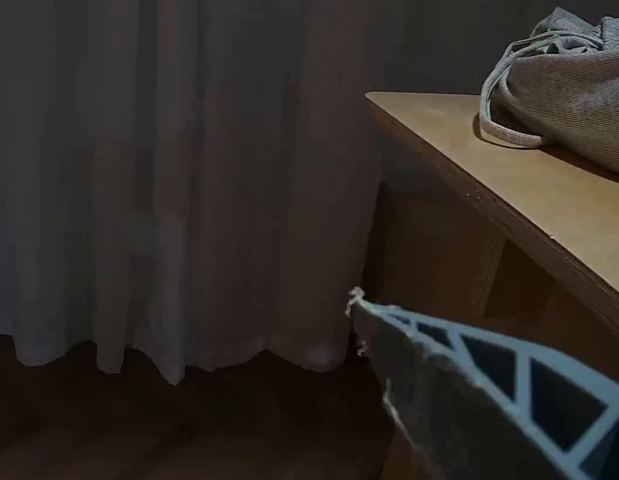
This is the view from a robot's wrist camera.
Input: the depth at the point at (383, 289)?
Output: Roughly 1267 mm from the viewpoint.
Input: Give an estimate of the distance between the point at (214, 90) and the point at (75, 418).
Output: That's roughly 691 mm.
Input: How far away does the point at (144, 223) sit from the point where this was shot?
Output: Maybe 1119 mm.
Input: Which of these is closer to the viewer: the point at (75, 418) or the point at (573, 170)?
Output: Going with the point at (573, 170).
